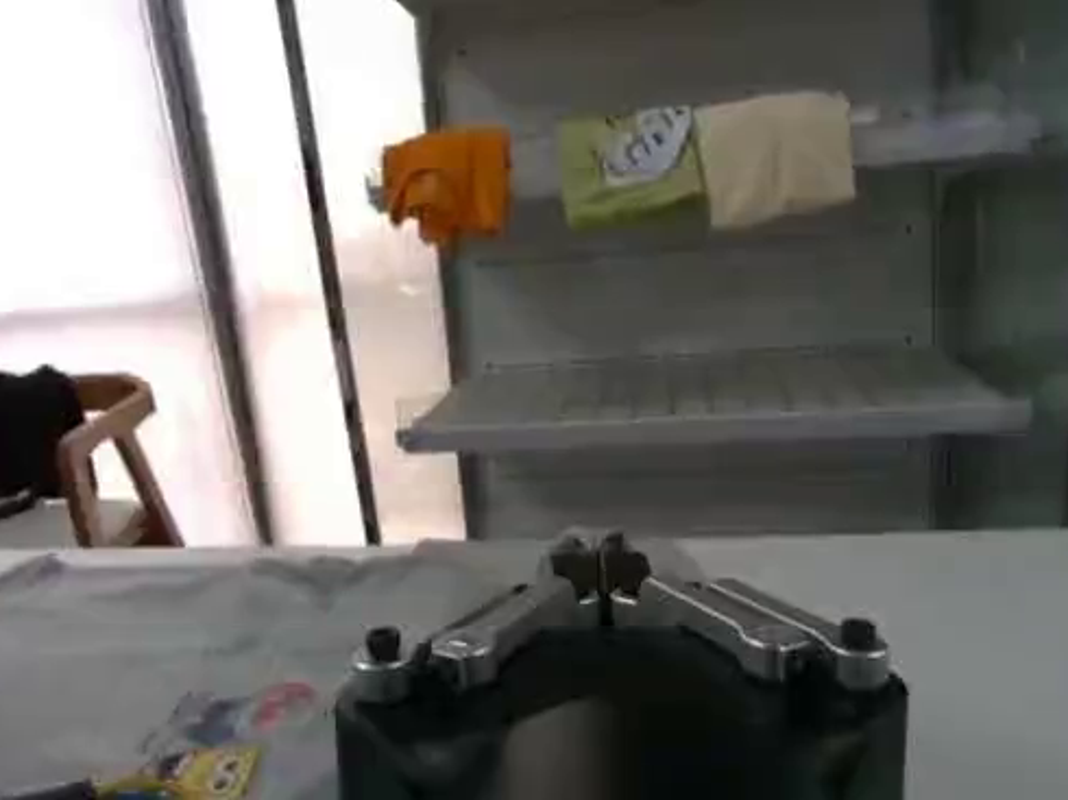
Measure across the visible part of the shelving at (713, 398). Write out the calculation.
True size ≈ 85.4 cm
Opposite edges: (435, 409), (991, 388)
Size in the image = √((991 − 435)² + (409 − 388)²) = 556 px
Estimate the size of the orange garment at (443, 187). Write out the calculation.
True size ≈ 18.0 cm
Opposite edges: (384, 187), (508, 187)
Size in the image = 508 − 384 = 124 px
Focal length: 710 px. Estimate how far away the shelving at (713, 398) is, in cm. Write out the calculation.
Distance = focal length × true size ÷ size in the image = 710 × 85.4 ÷ 556 = 109.1 cm
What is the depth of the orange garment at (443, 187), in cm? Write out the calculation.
Distance = focal length × true size ÷ size in the image = 710 × 18.0 ÷ 124 = 103.1 cm
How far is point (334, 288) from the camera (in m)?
0.95
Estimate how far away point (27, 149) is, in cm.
177.4
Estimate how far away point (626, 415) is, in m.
1.05
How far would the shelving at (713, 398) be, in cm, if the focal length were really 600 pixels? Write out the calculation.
Distance = focal length × true size ÷ size in the image = 600 × 85.4 ÷ 556 = 92.2 cm
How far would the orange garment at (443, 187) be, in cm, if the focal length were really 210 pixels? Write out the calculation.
Distance = focal length × true size ÷ size in the image = 210 × 18.0 ÷ 124 = 30.5 cm
